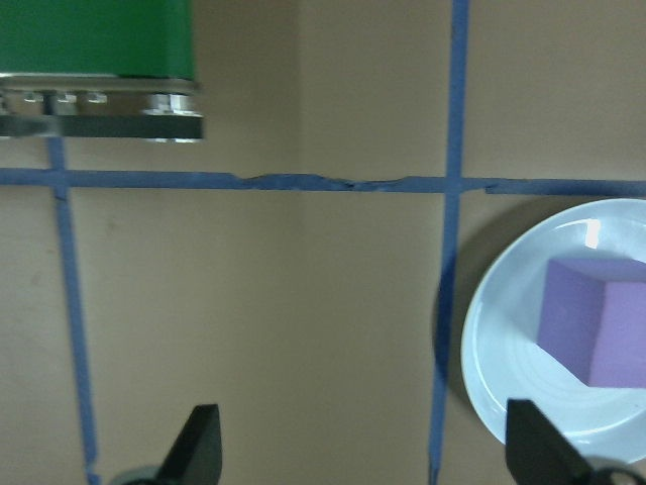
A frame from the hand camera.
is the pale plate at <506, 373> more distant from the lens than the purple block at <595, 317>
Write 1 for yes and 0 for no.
1
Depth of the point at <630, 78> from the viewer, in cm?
The depth is 28.9 centimeters.
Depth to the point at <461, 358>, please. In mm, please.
Somewhere near 312 millimeters.
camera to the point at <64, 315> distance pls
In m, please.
That's 0.311 meters.
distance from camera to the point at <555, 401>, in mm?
About 332 millimeters from the camera.
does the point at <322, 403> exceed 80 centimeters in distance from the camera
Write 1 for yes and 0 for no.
0
